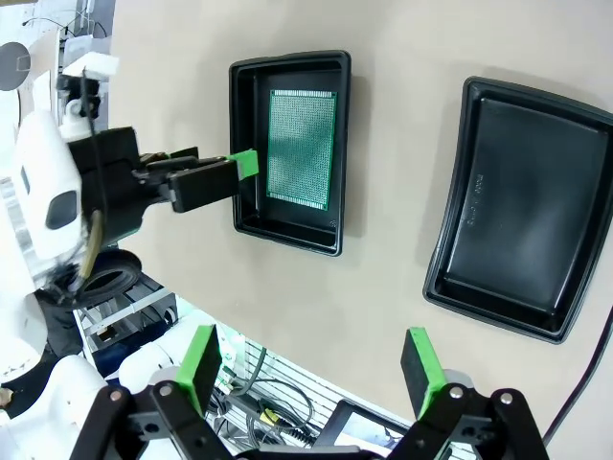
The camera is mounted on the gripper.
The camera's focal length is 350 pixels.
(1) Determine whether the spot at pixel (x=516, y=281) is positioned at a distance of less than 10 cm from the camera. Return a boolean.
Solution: false
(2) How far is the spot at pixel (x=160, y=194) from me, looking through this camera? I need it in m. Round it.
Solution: 0.25 m
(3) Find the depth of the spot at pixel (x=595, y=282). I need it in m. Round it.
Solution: 0.22 m
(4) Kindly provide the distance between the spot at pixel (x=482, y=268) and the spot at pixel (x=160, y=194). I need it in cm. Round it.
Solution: 28 cm
